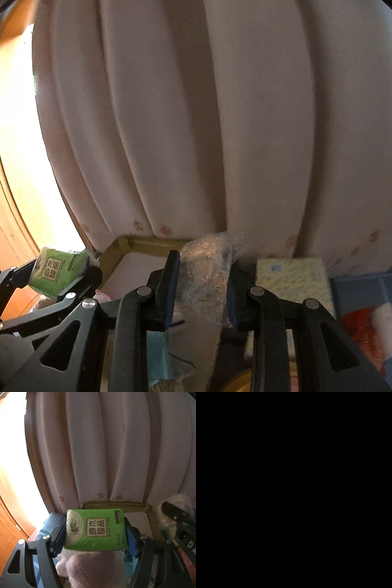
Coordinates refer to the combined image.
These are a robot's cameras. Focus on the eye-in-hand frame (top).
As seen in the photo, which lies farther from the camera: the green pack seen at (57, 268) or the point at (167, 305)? the green pack seen at (57, 268)
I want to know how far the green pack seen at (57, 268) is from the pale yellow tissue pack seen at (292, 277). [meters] 0.237m
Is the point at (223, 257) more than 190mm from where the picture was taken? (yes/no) no
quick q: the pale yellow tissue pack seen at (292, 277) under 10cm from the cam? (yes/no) no
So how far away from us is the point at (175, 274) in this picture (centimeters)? 9.1cm
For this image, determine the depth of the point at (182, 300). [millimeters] 88mm
